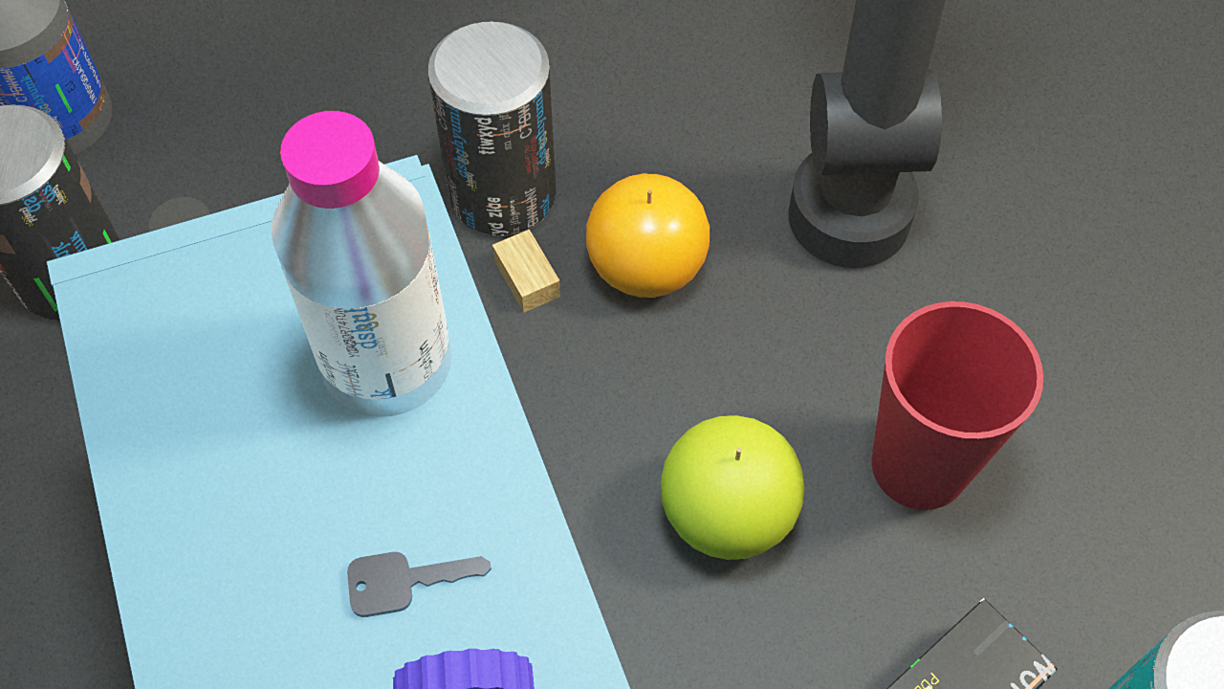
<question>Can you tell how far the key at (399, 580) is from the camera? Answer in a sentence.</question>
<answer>Looking through the camera, the key at (399, 580) is about 20.4 in away.</answer>
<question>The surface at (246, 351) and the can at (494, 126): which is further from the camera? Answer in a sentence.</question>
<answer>Checking the surface at (246, 351) against the can at (494, 126), the farther from the camera turns out to be the can at (494, 126).</answer>
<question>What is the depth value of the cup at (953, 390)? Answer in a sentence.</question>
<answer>The estimated depth of the cup at (953, 390) from the camera is 29.2 in.</answer>
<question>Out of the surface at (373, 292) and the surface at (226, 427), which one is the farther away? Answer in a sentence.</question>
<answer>Comparing the surface at (373, 292) with the surface at (226, 427), the object at greater depth is the surface at (226, 427).</answer>
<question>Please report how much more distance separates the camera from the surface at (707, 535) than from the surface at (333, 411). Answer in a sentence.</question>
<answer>Along the depth axis, the surface at (707, 535) lies beyond the surface at (333, 411) by 5.5 in.</answer>
